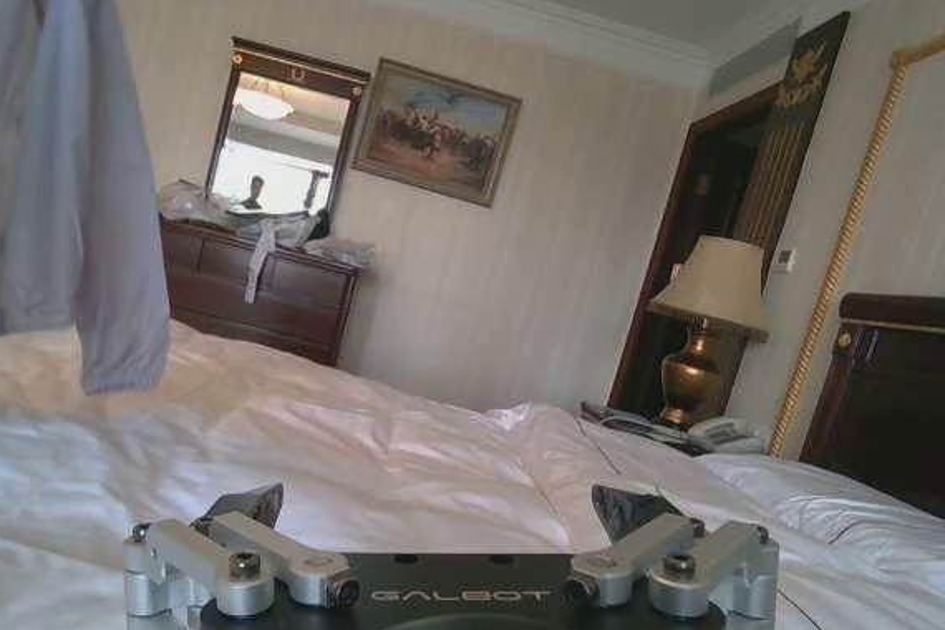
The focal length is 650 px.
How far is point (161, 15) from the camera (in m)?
3.495
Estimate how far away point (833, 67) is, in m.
2.453
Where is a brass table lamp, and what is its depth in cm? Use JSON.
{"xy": [715, 292], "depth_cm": 230.9}
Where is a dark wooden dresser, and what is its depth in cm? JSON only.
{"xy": [299, 314], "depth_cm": 322.5}
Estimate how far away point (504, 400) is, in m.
3.826
